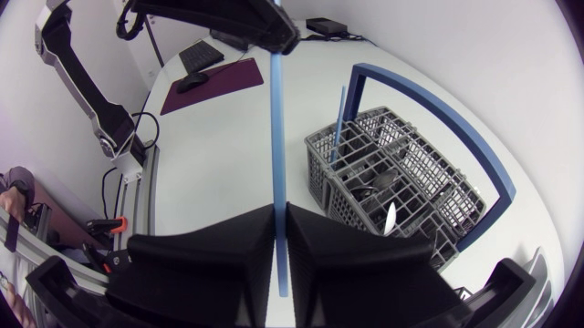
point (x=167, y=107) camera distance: 59.7 centimetres.
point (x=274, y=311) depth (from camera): 22.0 centimetres.
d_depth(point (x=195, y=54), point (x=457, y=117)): 76.7 centimetres.
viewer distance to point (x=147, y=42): 192.9 centimetres.
